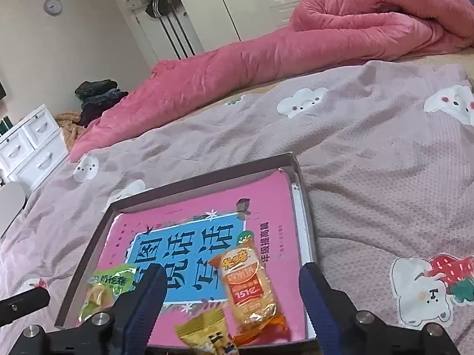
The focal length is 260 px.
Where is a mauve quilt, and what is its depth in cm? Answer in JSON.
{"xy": [441, 220], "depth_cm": 18.4}
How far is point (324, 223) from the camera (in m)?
0.245
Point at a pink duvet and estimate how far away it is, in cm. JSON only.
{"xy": [358, 22], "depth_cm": 60.1}
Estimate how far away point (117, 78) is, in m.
2.453
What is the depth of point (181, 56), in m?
2.958
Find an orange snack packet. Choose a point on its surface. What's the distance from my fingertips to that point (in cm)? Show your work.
Where the fingertips would meet: pixel (236, 271), depth ≈ 12.9 cm
Orange snack packet: pixel (252, 299), depth ≈ 19.1 cm
Forward = object depth - fingertip depth = 19.1 - 12.9 = 6.2 cm
Right of the fingertips ≈ 1.3 cm
Down from the fingertips ≈ 4.1 cm
Straight-line distance = √(forward² + right² + down²) = √(6.2² + 1.3² + 4.1²) = 7.5 cm
